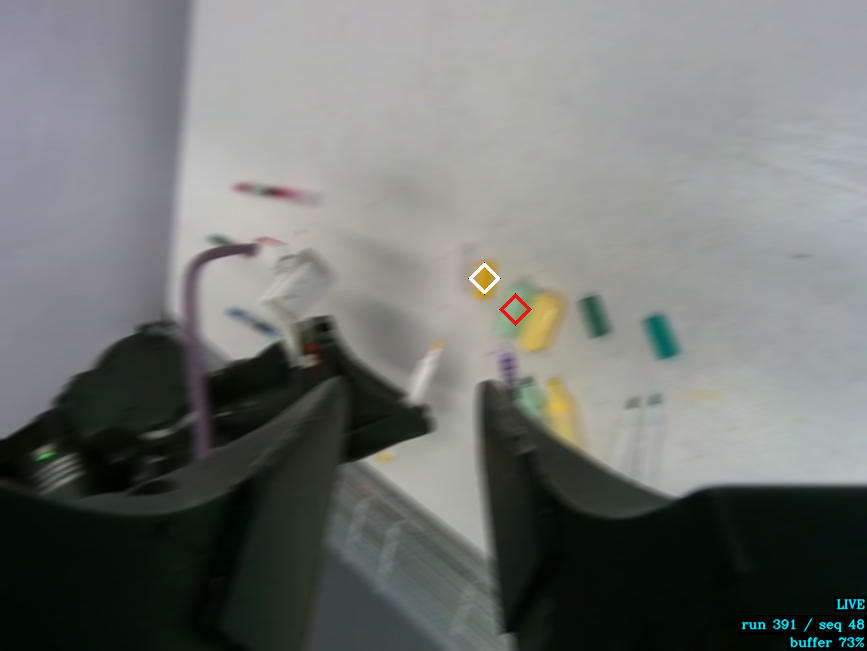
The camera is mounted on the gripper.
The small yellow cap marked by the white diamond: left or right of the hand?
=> Right.
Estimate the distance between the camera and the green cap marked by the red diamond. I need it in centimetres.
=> 41.4 centimeters.
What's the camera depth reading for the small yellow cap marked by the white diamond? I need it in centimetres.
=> 44.3 centimeters.
